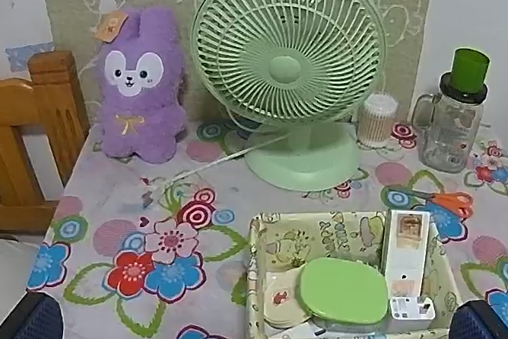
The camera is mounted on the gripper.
Suppose this picture is shown in an ordinary, unmirrored preview. Does the purple plush rabbit @ (139, 65) appear on the right or left side of the green desk fan @ (287, 36)?
Left

Splitting the image with a vertical line between the purple plush rabbit @ (139, 65) and the green desk fan @ (287, 36), is the green desk fan @ (287, 36) in the right or left part?
Right

